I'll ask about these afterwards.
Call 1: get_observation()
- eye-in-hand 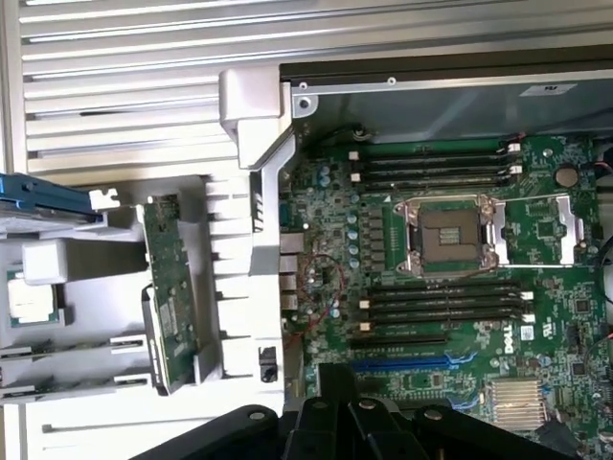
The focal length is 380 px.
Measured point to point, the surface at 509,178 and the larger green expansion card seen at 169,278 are 12.4 inches apart.
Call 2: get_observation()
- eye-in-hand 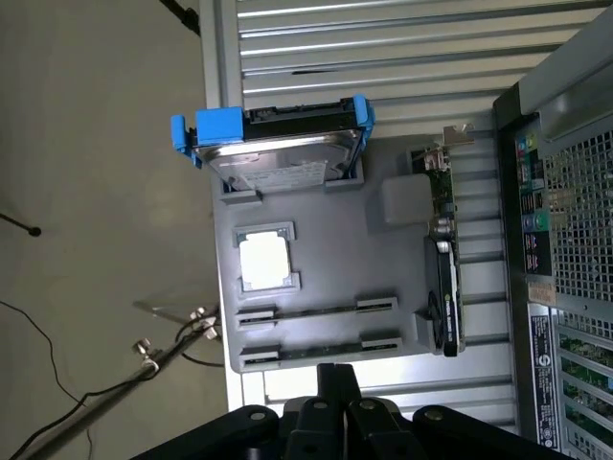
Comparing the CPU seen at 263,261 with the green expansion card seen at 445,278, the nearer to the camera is the green expansion card.
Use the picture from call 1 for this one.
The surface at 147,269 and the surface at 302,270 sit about 6.1 inches from each other.
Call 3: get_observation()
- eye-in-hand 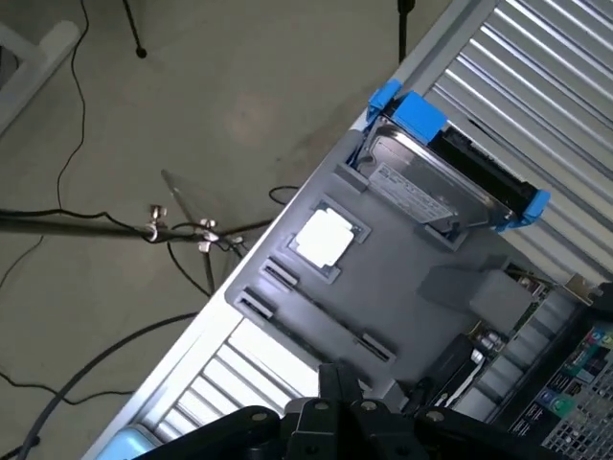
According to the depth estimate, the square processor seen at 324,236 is 13.5 inches from the camera.
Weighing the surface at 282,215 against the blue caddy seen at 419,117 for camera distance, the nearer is the blue caddy seen at 419,117.
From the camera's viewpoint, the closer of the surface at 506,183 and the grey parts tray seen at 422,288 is the surface at 506,183.
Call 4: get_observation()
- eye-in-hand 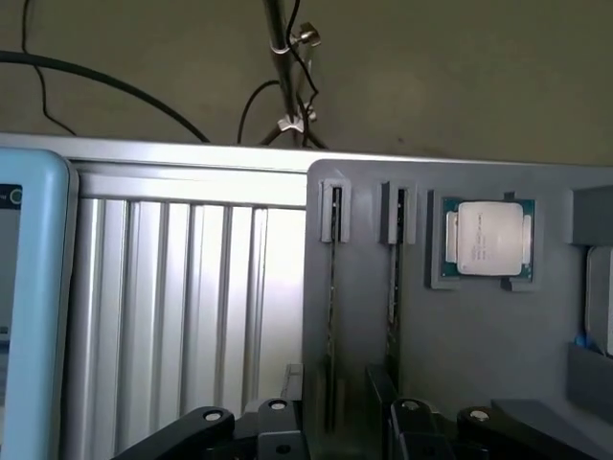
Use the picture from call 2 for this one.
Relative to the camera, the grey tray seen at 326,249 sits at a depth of 14.0 inches.
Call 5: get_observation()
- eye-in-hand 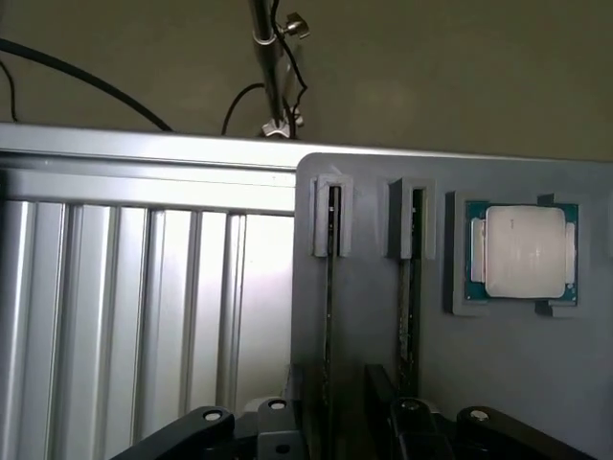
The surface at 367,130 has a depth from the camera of 41.2 inches.
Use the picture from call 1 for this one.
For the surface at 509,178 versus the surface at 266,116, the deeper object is the surface at 509,178.
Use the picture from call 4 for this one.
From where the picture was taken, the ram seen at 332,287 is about 8.8 inches away.
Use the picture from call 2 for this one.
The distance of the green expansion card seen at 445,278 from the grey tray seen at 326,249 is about 4.5 inches.
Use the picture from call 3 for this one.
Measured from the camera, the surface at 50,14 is 50.5 inches away.
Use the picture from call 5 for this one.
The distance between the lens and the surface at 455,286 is 6.8 inches.
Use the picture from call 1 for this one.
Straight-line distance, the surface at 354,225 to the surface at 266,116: 6.8 inches.
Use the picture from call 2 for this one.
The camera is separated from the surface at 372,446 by 3.4 inches.
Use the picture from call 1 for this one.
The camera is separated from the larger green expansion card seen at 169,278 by 12.4 inches.
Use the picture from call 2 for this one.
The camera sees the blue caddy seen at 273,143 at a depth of 8.4 inches.
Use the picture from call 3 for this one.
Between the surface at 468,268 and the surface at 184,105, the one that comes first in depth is the surface at 468,268.
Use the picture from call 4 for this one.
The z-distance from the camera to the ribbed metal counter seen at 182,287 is 9.4 inches.
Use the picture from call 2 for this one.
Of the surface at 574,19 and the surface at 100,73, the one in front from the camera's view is the surface at 574,19.
